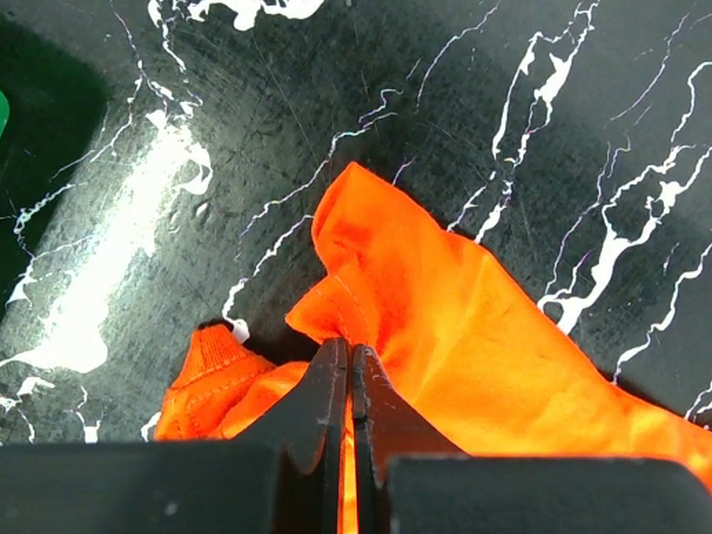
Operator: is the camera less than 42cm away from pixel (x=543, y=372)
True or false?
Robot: true
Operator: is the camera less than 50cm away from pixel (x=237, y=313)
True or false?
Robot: true
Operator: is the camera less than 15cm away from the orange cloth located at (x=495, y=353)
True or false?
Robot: false
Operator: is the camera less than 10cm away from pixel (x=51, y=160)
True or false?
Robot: false
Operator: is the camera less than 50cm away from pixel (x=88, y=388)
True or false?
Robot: true
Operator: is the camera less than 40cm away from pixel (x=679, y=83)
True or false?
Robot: true
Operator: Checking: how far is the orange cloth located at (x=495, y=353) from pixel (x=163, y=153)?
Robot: The distance is about 14cm.
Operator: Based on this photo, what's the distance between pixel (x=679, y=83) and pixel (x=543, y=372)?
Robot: I'd say 12cm.
